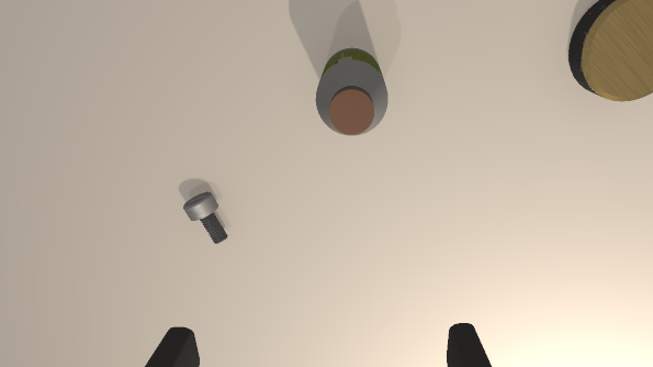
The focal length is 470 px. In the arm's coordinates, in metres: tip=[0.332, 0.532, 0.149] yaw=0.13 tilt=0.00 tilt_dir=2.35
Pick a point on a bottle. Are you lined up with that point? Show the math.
Bottle: at (351, 92)
Going straight down, the gripper lands at: (341, 126)
Error right in the picture ~ 0.008 m
Error up in the picture ~ 0.028 m
Picture right, in the arm's axes = (cos(yaw), sin(yaw)) = (cos(0.13), sin(0.13)) = (0.992, 0.130)
Picture up, in the arm's axes = (-sin(yaw), cos(yaw)) = (-0.130, 0.992)
Move = error right * picture right + error up * picture up = 0.008 * (0.992, 0.130) + 0.028 * (-0.130, 0.992) = (0.004, 0.029) m
New position = tip + move = (0.332, 0.532) + (0.004, 0.029) = (0.336, 0.561) m
Distance to move = sqrt(0.004**2 + 0.029**2) = 0.029 m
Lined up (within 0.02 m)? 0.029 >= 0.02, so no
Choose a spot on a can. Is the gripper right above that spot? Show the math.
Can: at (630, 43)
Going straight down, the gripper lands at: (341, 126)
Error right in the picture ~ 0.229 m
Error up in the picture ~ 0.045 m
Picture right, in the arm's axes = (cos(yaw), sin(yaw)) = (cos(0.13), sin(0.13)) = (0.992, 0.130)
Picture up, in the arm's axes = (-sin(yaw), cos(yaw)) = (-0.130, 0.992)
Move = error right * picture right + error up * picture up = 0.229 * (0.992, 0.130) + 0.045 * (-0.130, 0.992) = (0.221, 0.074) m
New position = tip + move = (0.332, 0.532) + (0.221, 0.074) = (0.553, 0.606) m
Distance to move = sqrt(0.221**2 + 0.074**2) = 0.233 m
Lined up (within 0.02 m)? 0.233 >= 0.02, so no
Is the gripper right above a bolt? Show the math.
Bolt: at (204, 212)
Going straight down, the gripper lands at: (341, 126)
Error right in the picture ~ -0.135 m
Error up in the picture ~ -0.100 m
Picture right, in the arm's axes = (cos(yaw), sin(yaw)) = (cos(0.13), sin(0.13)) = (0.992, 0.130)
Picture up, in the arm's axes = (-sin(yaw), cos(yaw)) = (-0.130, 0.992)
Move = error right * picture right + error up * picture up = -0.135 * (0.992, 0.130) + (-0.100) * (-0.130, 0.992) = (-0.121, -0.117) m
New position = tip + move = (0.332, 0.532) + (-0.121, -0.117) = (0.211, 0.415) m
Distance to move = sqrt((-0.121)**2 + (-0.117)**2) = 0.168 m
Lined up (within 0.02 m)? 0.168 >= 0.02, so no
